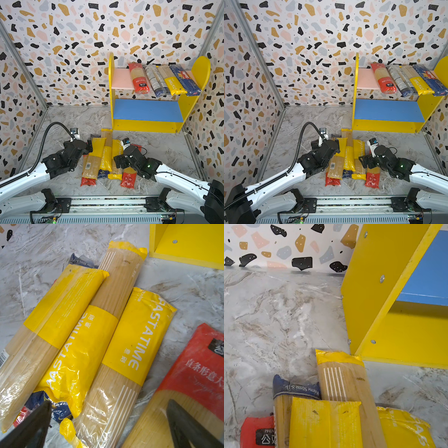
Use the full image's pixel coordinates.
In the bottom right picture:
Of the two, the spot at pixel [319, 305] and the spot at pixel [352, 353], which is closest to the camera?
spot at pixel [352, 353]
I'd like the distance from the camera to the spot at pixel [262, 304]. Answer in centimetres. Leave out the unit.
43.6
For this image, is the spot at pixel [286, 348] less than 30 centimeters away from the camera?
Nope.
